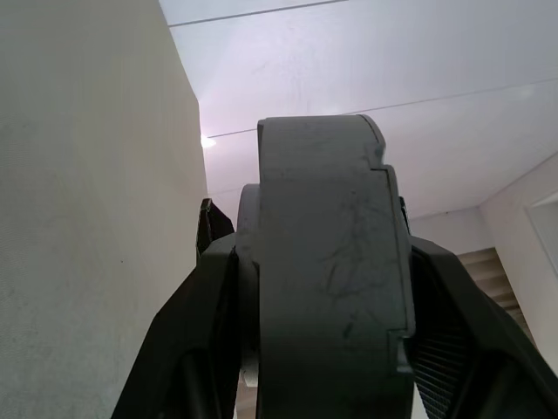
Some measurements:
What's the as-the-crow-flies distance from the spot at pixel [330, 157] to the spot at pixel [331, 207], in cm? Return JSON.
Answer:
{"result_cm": 1.5}
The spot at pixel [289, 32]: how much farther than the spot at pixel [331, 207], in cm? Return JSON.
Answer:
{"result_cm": 68.7}
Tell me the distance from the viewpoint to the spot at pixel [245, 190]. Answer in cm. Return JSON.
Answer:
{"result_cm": 10.0}
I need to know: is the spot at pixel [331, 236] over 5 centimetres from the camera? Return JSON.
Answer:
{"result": true}
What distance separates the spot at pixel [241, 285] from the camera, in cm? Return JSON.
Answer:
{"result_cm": 7.8}
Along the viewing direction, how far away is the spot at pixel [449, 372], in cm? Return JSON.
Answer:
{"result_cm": 6.4}
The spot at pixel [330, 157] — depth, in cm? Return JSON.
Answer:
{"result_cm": 8.5}
